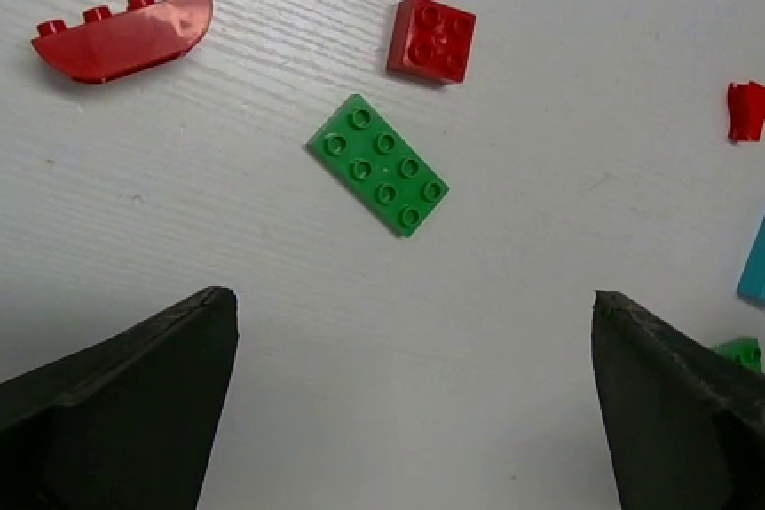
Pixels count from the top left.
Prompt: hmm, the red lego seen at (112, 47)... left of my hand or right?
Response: left

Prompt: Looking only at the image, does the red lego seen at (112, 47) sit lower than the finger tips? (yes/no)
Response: no

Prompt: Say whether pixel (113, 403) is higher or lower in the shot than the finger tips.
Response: lower

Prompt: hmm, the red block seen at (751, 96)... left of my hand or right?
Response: right

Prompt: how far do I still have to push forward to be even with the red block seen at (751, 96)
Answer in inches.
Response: 9.2 inches

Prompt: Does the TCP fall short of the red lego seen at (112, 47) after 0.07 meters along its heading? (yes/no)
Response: yes

